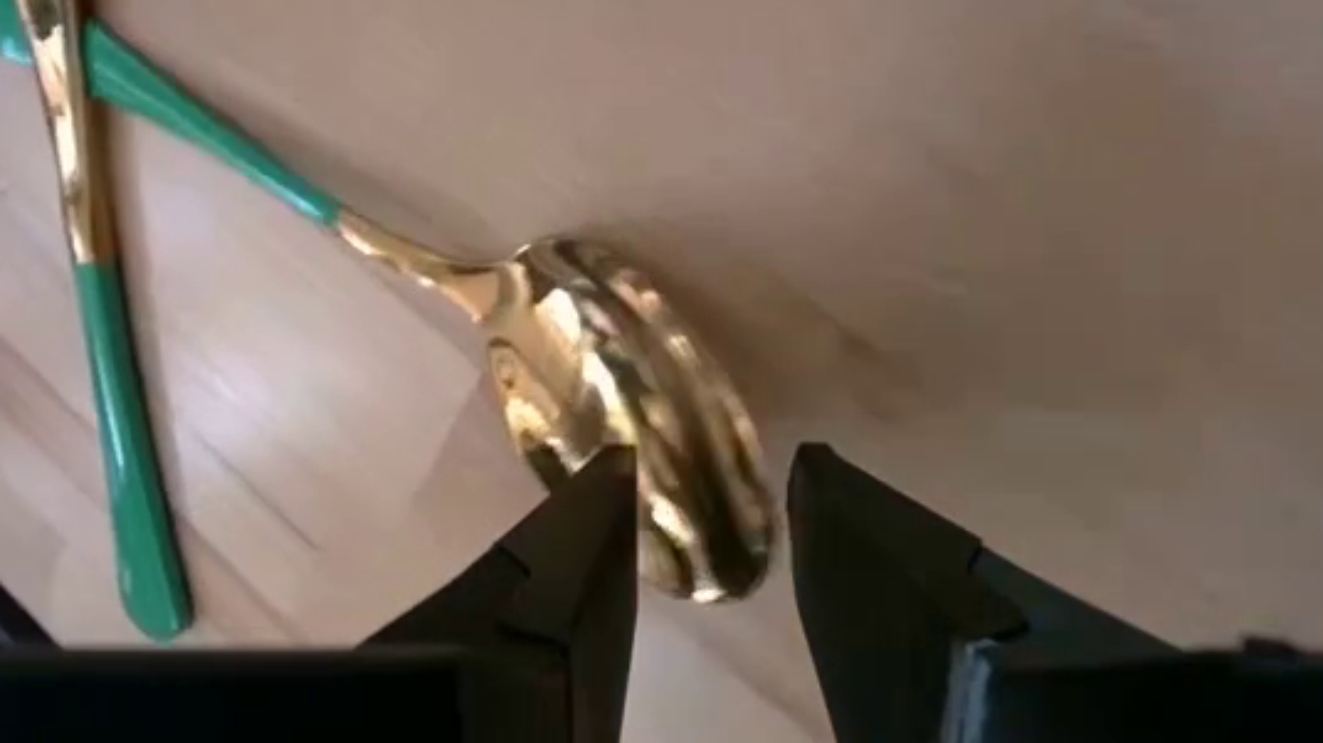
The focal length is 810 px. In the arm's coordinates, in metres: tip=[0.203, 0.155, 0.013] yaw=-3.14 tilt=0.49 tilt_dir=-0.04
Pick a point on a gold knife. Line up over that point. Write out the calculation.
Gold knife: pixel (40, 48)
Spot straight below the gripper: (725, 474)
Gap right in the picture ≈ -0.158 m
Gap up in the picture ≈ 0.056 m
Picture right, in the arm's axes = (cos(yaw), sin(yaw)) = (cos(-3.14), sin(-3.14)) = (-1.000, -0.002)
Picture up, in the arm's axes = (-sin(yaw), cos(yaw)) = (0.002, -1.000)
Move = gap right × picture right + gap up × picture up = -0.158 × (-1.000, -0.002) + 0.056 × (0.002, -1.000) = (0.158, -0.056) m
Goal = tip + move = (0.203, 0.155) + (0.158, -0.056) = (0.361, 0.099) m
Distance to move = √(0.158² + (-0.056)²) = 0.168 m
Lined up before moving (within 0.02 m)? 0.168 ≥ 0.02, so no
